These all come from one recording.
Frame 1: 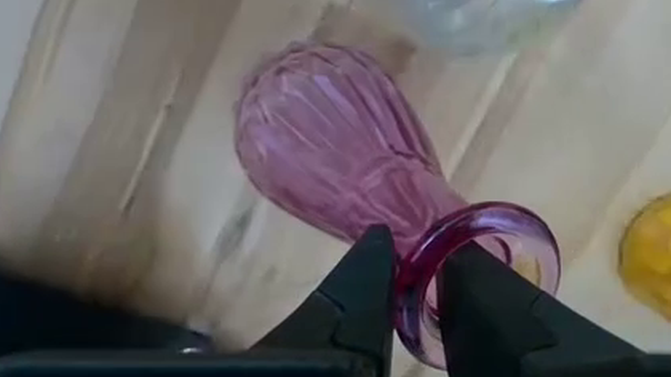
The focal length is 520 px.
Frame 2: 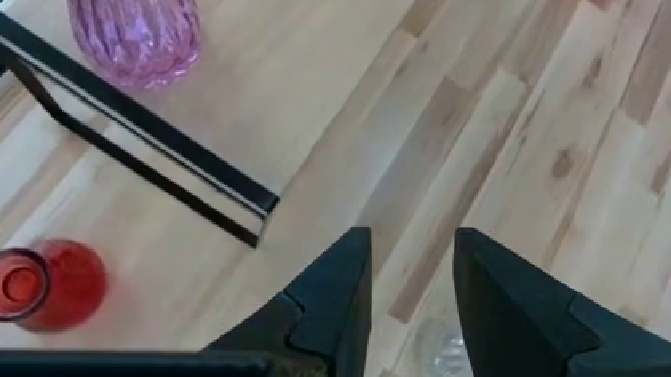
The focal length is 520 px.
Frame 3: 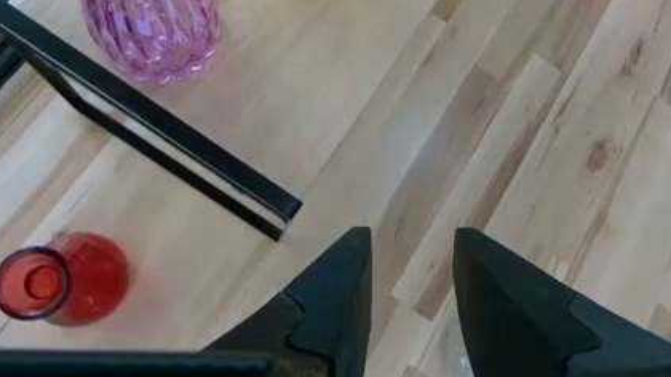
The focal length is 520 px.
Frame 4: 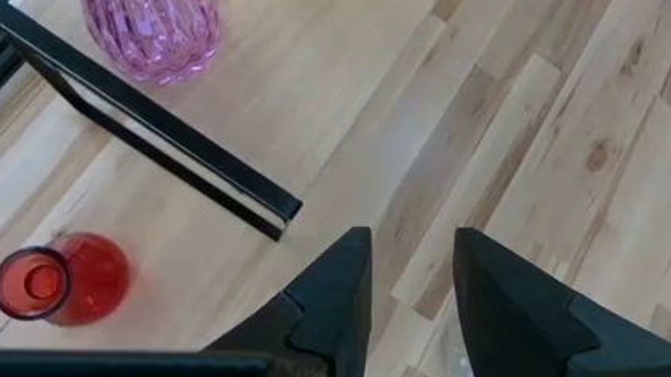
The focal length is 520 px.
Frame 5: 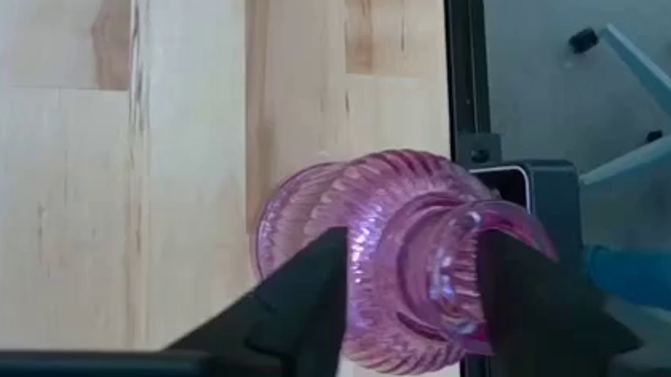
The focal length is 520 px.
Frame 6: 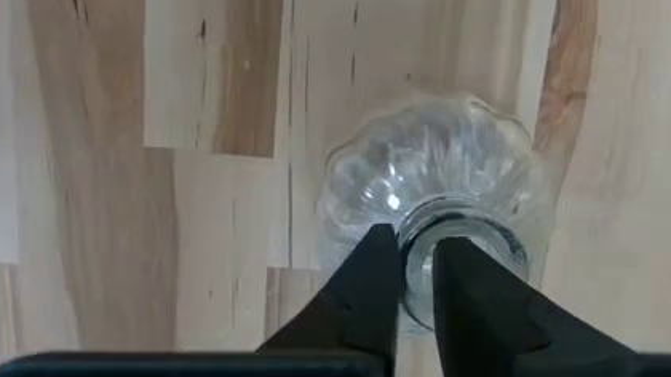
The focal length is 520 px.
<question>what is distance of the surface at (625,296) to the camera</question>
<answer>185 mm</answer>
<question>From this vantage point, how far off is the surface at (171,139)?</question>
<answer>178 mm</answer>
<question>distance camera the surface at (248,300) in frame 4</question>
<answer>433 mm</answer>
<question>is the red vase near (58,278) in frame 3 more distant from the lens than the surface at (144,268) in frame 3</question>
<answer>No</answer>
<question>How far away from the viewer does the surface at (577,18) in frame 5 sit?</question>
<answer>1211 mm</answer>
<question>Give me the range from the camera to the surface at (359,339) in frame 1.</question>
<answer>63 mm</answer>
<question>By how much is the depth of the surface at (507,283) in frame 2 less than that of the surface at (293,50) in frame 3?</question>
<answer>240 mm</answer>
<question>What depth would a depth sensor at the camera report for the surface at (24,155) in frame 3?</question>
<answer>430 mm</answer>
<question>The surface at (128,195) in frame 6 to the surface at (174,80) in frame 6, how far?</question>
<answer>44 mm</answer>
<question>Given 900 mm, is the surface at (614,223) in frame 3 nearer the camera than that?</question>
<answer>Yes</answer>
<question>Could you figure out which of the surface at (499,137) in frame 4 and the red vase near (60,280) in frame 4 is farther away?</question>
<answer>The surface at (499,137) in frame 4</answer>
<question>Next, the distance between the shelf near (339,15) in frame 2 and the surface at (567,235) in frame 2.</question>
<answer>323 mm</answer>
